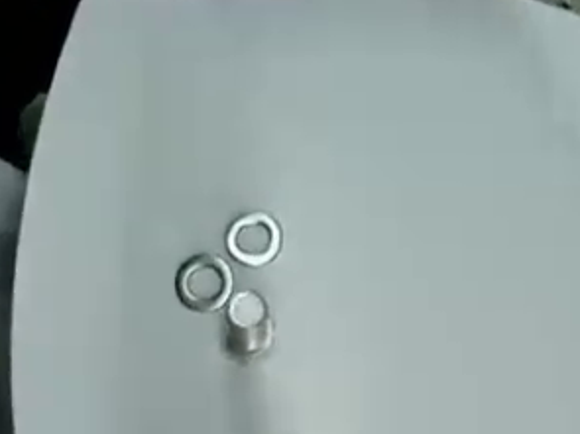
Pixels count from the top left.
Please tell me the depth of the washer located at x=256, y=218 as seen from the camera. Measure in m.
Around 0.273 metres.
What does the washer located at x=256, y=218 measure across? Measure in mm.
Around 34 millimetres.
